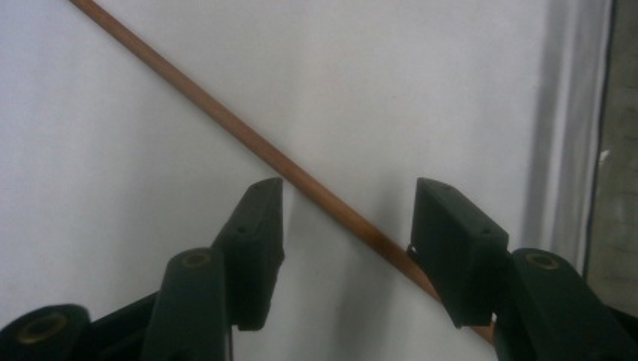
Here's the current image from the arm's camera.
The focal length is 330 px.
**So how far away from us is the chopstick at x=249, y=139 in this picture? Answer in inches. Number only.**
4.6

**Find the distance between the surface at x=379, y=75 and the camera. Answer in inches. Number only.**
4.7

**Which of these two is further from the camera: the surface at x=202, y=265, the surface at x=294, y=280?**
surface at x=294, y=280

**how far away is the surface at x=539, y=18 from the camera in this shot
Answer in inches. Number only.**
4.8

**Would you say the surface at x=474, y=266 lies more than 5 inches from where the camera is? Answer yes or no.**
No

